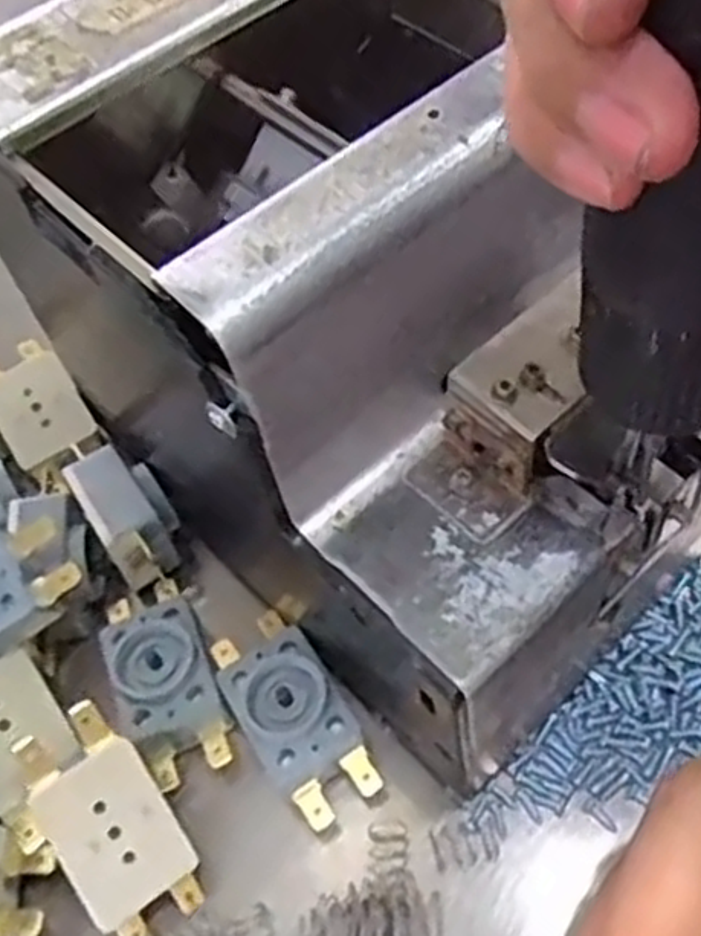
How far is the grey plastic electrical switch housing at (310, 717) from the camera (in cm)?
26.9
